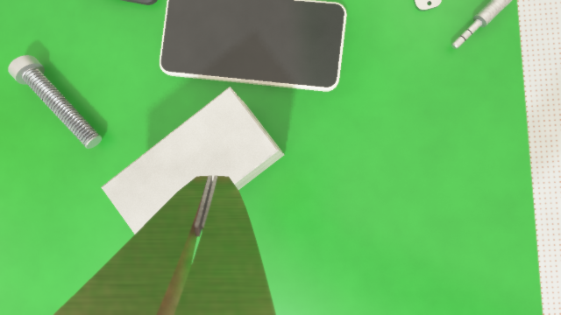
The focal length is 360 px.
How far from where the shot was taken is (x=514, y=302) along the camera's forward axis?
0.974ft

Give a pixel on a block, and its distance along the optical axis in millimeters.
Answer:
[193, 154], 247 millimeters

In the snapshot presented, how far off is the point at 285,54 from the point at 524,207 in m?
0.237

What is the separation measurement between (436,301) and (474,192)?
9.7cm

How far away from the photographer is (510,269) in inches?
11.74

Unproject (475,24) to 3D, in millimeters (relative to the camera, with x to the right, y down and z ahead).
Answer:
(161, -110, 298)

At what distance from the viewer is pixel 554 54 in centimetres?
111.4

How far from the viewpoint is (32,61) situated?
0.315 m

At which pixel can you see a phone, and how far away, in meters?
(255,42), 0.312 meters

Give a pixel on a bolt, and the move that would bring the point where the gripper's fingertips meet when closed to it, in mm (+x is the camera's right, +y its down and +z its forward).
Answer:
[53,98], offset (-172, -59, 179)

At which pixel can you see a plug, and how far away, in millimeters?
(481, 19), 298 millimeters

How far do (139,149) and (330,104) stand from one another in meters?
0.174

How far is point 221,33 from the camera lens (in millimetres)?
314

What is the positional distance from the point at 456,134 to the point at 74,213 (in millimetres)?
342

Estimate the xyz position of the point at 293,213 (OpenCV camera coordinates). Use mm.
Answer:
(11, 49, 312)

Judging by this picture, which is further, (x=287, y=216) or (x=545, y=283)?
(x=545, y=283)

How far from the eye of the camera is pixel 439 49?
309 millimetres

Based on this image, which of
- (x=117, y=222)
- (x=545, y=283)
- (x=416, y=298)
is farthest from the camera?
(x=545, y=283)

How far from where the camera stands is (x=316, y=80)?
12.07 inches

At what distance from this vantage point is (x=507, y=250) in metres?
0.299

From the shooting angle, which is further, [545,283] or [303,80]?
[545,283]
